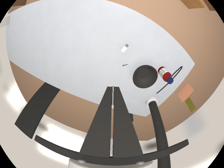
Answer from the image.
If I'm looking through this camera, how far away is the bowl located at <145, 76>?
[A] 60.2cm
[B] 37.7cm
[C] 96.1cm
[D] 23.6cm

[B]

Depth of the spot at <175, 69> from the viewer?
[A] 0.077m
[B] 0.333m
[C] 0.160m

[B]

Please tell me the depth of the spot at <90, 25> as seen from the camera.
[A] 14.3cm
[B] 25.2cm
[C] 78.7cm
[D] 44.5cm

[B]

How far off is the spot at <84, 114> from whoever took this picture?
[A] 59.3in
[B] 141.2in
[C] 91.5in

[C]

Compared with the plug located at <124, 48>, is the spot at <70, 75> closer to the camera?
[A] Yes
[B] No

[B]

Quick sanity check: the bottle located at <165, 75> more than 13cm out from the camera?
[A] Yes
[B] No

[A]

